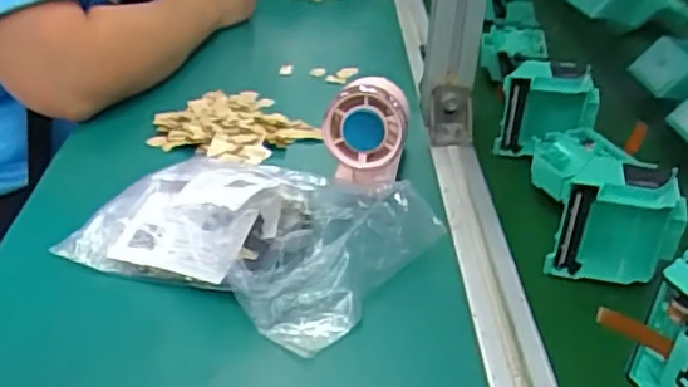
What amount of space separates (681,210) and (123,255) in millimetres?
351

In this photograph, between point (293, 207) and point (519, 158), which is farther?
point (519, 158)

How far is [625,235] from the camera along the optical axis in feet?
1.63

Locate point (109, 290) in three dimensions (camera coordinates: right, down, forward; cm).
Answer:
(-14.3, 6.0, 45.5)

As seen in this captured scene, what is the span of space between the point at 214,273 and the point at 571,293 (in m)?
0.24

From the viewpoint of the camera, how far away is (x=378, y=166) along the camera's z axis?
0.52 metres

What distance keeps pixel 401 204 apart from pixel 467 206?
0.244 ft

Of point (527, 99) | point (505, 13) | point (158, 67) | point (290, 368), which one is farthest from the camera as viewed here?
point (505, 13)

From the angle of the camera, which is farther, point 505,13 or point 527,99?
point 505,13

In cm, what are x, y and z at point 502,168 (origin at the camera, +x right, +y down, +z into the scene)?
(13.8, -2.1, 64.2)

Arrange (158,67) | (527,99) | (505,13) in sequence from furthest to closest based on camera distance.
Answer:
1. (505,13)
2. (158,67)
3. (527,99)

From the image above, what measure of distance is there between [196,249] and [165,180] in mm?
79

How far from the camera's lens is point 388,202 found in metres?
0.50

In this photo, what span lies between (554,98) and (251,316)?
1.065 ft

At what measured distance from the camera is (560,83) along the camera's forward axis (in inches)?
23.59

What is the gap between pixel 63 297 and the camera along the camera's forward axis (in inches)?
18.10

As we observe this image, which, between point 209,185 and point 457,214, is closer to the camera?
point 209,185

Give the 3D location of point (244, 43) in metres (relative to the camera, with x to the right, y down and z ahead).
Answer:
(-0.103, -0.154, 0.766)

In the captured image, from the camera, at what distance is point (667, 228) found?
1.526 feet

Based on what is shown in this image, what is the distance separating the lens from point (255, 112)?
0.66m

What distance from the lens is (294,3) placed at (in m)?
0.97

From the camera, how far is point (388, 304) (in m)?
0.44

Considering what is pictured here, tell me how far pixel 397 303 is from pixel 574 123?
27.0cm
